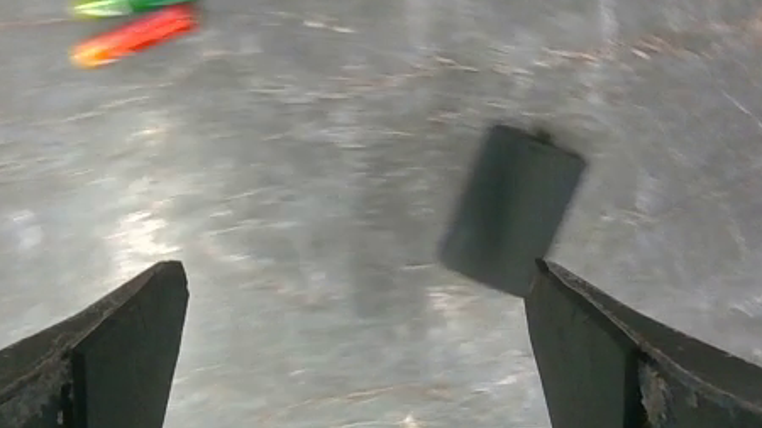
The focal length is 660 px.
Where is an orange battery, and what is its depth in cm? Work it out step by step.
Position in the image: (171, 21)
Edge pixels: (73, 60), (192, 12)
Span in pixels = sqrt((192 - 73)^2 + (60 - 12)^2) = 128 px
Physical span ≈ 4.6 cm
Depth = focal length * physical span / span in pixels = 660 * 4.6 / 128 = 23.7 cm
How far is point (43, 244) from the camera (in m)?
0.252
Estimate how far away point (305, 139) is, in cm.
24.6
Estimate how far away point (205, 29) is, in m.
0.243
